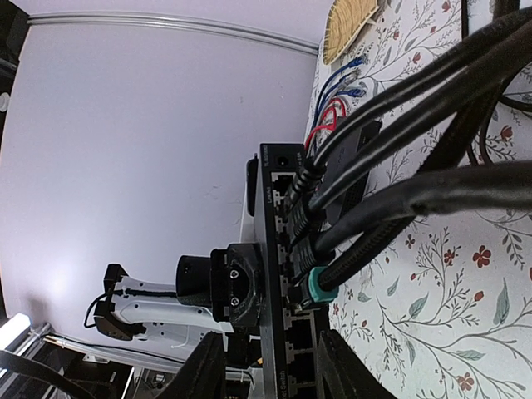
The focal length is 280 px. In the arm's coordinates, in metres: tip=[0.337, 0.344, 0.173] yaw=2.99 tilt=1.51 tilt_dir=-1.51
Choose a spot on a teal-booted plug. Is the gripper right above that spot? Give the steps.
Teal-booted plug: at (320, 297)
Spot straight below the gripper: (519, 324)
Error right in the picture ~ 0.025 m, after correcting for the viewing angle (in raw pixels, the point is left of the landing spot)
Error up in the picture ~ 0.006 m
Picture right, in the arm's axes = (cos(yaw), sin(yaw)) = (cos(2.99), sin(2.99)) = (-0.989, 0.151)
Picture up, in the arm's axes = (-sin(yaw), cos(yaw)) = (-0.151, -0.989)
Move = error right * picture right + error up * picture up = 0.025 * (-0.989, 0.151) + 0.006 * (-0.151, -0.989) = (-0.026, -0.002) m
New position = tip + move = (0.337, 0.344) + (-0.026, -0.002) = (0.311, 0.342) m
Length of the move = sqrt((-0.026)**2 + (-0.002)**2) = 0.026 m
Lined up (within 0.02 m)? 0.026 >= 0.02, so no
